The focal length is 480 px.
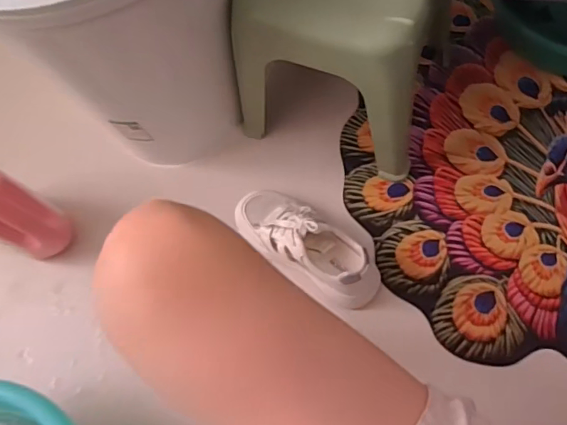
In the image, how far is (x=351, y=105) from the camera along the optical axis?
0.899m

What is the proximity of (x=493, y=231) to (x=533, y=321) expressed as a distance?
15.2 cm

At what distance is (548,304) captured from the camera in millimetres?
720

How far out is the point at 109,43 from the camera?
0.677 metres

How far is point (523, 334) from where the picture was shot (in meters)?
0.713

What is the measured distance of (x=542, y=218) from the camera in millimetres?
769

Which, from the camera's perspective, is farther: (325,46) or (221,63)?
(221,63)

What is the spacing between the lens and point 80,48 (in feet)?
2.147

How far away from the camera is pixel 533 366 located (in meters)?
0.696

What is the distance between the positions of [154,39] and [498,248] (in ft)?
2.042

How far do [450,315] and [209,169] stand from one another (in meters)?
0.488

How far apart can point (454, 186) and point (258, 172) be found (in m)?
0.370

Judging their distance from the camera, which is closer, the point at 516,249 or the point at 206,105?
the point at 516,249

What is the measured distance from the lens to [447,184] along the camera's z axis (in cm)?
81.8

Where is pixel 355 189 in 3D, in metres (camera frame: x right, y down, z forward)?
(0.129, -0.041, 0.842)

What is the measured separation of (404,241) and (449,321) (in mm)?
143

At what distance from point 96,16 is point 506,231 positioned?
0.681 meters

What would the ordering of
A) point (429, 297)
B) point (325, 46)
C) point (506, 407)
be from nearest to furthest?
point (325, 46) → point (506, 407) → point (429, 297)

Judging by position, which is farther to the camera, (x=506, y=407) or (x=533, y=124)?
(x=533, y=124)

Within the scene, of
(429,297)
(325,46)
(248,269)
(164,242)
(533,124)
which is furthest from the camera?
(533,124)

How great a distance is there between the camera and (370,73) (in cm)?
60.7

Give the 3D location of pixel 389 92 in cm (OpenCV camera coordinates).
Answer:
(14.7, -16.6, 63.7)

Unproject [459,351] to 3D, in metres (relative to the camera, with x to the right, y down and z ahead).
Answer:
(0.264, 0.206, 0.718)
